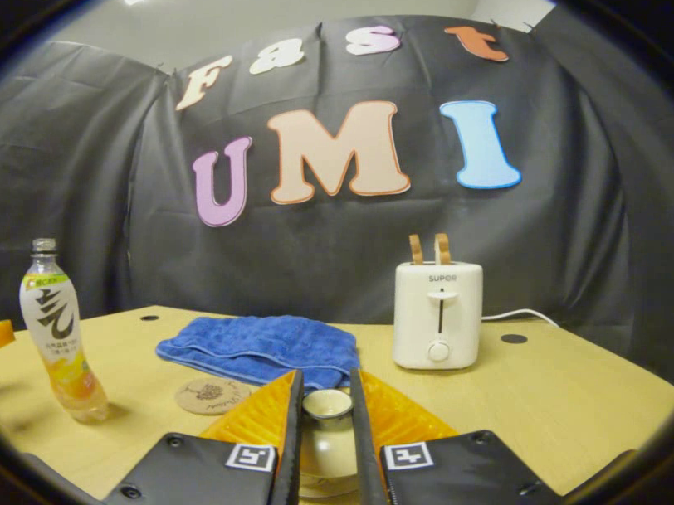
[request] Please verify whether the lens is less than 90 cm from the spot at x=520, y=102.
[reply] Yes.
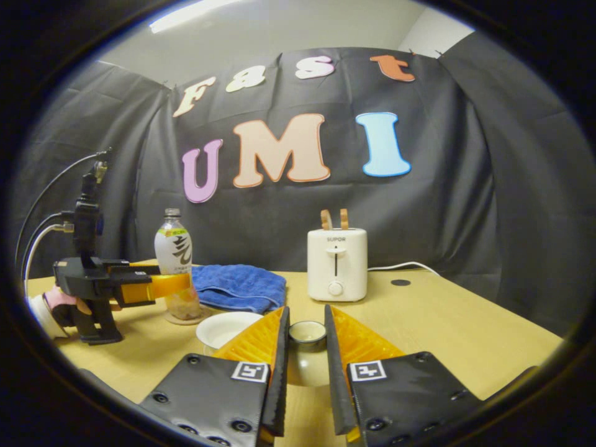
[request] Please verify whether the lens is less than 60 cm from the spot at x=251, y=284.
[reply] Yes.
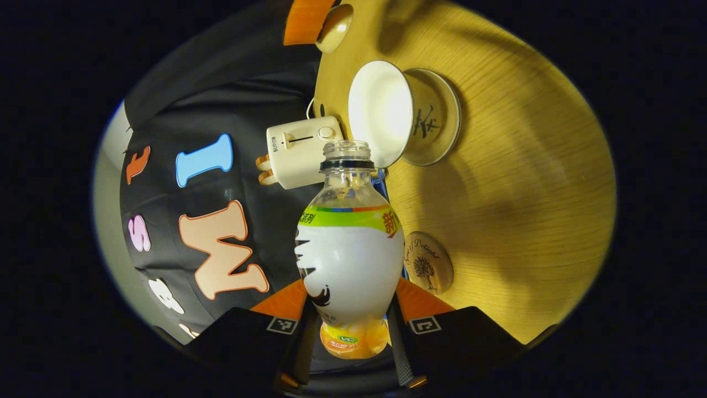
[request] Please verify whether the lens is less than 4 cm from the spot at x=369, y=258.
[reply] No.
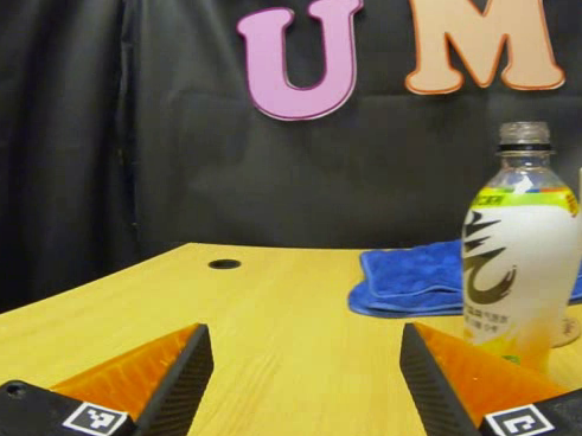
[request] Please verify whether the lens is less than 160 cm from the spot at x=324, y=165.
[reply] Yes.
